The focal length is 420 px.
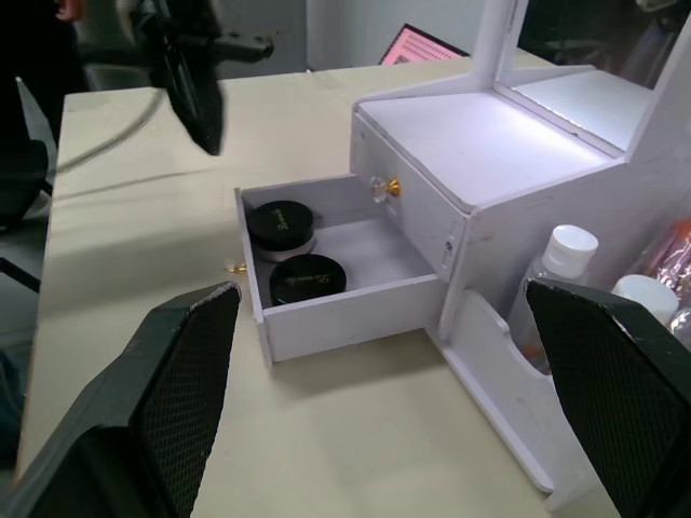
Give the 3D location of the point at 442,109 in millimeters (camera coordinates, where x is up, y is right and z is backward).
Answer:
(111, 72, -323)

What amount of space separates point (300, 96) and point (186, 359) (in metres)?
0.640

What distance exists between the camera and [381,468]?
0.765 feet

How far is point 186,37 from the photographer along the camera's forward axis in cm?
25.4

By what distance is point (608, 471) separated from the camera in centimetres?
7.4

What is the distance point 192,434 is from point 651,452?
0.073 metres

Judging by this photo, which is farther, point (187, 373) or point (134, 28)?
point (134, 28)

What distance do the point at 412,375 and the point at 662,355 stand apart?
0.226 metres

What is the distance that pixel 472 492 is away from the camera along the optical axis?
22.5 centimetres

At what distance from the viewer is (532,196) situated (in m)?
0.232

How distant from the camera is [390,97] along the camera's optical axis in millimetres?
335

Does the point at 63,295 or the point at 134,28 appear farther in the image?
the point at 63,295

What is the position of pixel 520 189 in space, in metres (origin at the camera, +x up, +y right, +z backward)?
(0.036, 0.095, -0.232)

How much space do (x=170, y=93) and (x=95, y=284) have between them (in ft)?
0.542

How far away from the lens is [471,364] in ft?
0.864

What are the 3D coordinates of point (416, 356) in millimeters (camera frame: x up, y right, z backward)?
(-70, 47, -292)

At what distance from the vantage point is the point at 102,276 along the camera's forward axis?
33.8 cm

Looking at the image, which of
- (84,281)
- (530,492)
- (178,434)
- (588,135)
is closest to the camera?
(178,434)

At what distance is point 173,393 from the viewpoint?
64mm

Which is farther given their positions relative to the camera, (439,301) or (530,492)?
(439,301)

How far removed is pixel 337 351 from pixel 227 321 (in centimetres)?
21.1

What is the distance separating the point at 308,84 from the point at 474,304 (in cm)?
55.5

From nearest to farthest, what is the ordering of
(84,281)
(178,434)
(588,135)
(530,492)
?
1. (178,434)
2. (530,492)
3. (588,135)
4. (84,281)
